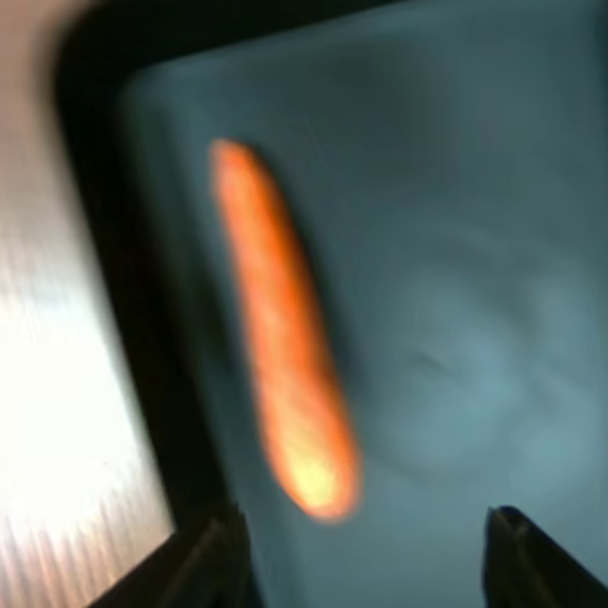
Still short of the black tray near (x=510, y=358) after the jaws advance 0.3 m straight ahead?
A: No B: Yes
A
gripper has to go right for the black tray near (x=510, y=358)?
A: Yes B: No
A
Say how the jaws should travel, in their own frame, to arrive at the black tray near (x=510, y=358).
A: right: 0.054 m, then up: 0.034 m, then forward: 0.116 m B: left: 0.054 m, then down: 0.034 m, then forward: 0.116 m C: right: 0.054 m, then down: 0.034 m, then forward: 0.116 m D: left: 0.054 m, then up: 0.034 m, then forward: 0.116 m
C
